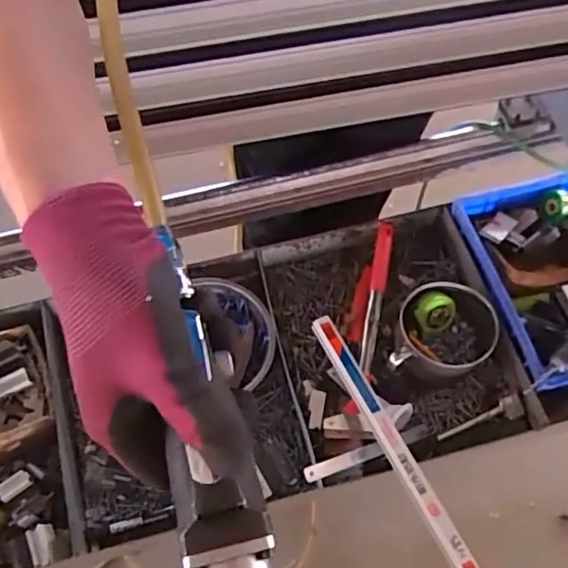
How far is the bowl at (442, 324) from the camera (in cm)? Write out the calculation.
Endpoints: (397, 329), (500, 329)
Physical size ≈ 16.0 cm
Size in pixels = 500 − 397 = 103 px
Focal length ≈ 580 px
Depth = focal length × physical size / size in pixels = 580 × 16.0 / 103 = 90.1 cm
